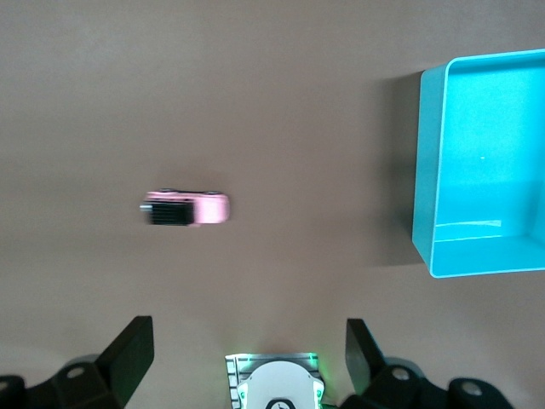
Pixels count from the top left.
### To have my jaws aim straight at the pink toy car, which way in my camera view: up or down? Answer in JSON.
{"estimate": "up"}

### Project the fingertip-to-pink toy car vector onto the approach axis: how long is it? In millimetres, please. Answer in JSON.
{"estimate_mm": 403}

### how far is the pink toy car off the gripper centerline, left or right? In millimetres, please. Answer in JSON. Positive means left.
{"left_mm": 168}

